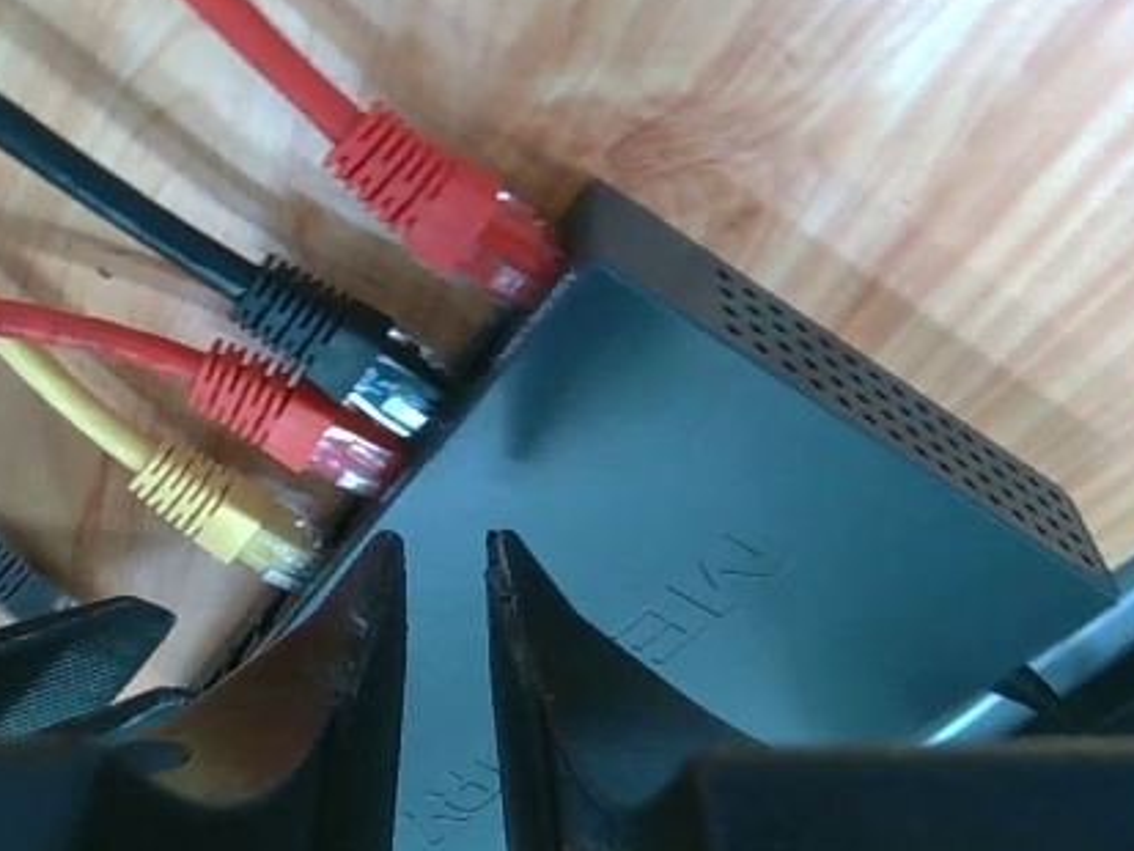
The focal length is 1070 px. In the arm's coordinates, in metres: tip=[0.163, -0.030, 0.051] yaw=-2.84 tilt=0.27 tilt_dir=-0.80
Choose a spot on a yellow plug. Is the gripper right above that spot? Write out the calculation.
Yellow plug: at (207, 498)
Spot straight below the gripper: (458, 495)
Offset right in the picture: about -0.044 m
Offset up in the picture: about -0.013 m
Picture right, in the arm's axes = (cos(yaw), sin(yaw)) = (cos(-2.84), sin(-2.84)) = (-0.955, -0.297)
Picture up, in the arm's axes = (-sin(yaw), cos(yaw)) = (0.297, -0.955)
Move = offset right * picture right + offset up * picture up = -0.044 * (-0.955, -0.297) + (-0.013) * (0.297, -0.955) = (0.038, 0.025) m
Target = tip + move = (0.163, -0.030) + (0.038, 0.025) = (0.201, -0.005) m
Length of the move = sqrt(0.038^2 + 0.025^2) = 0.045 m
Lined up (within 0.02 m)? 0.045 >= 0.02, so no
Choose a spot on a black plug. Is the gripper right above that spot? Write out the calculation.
Black plug: at (308, 311)
Spot straight below the gripper: (458, 495)
Offset right in the picture: about -0.022 m
Offset up in the picture: about 0.026 m
Picture right, in the arm's axes = (cos(yaw), sin(yaw)) = (cos(-2.84), sin(-2.84)) = (-0.955, -0.297)
Picture up, in the arm's axes = (-sin(yaw), cos(yaw)) = (0.297, -0.955)
Move = offset right * picture right + offset up * picture up = -0.022 * (-0.955, -0.297) + 0.026 * (0.297, -0.955) = (0.029, -0.018) m
Target = tip + move = (0.163, -0.030) + (0.029, -0.018) = (0.192, -0.048) m
Length of the move = sqrt(0.029^2 + (-0.018)^2) = 0.034 m
Lined up (within 0.02 m)? 0.034 >= 0.02, so no
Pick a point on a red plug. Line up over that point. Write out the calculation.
Red plug: at (440, 201)
Spot straight below the gripper: (458, 495)
Offset right in the picture: about -0.003 m
Offset up in the picture: about 0.045 m
Picture right, in the arm's axes = (cos(yaw), sin(yaw)) = (cos(-2.84), sin(-2.84)) = (-0.955, -0.297)
Picture up, in the arm's axes = (-sin(yaw), cos(yaw)) = (0.297, -0.955)
Move = offset right * picture right + offset up * picture up = -0.003 * (-0.955, -0.297) + 0.045 * (0.297, -0.955) = (0.016, -0.042) m
Target = tip + move = (0.163, -0.030) + (0.016, -0.042) = (0.179, -0.072) m
Length of the move = sqrt(0.016^2 + (-0.042)^2) = 0.045 m
Lined up already (within 0.02 m)? 0.045 >= 0.02, so no
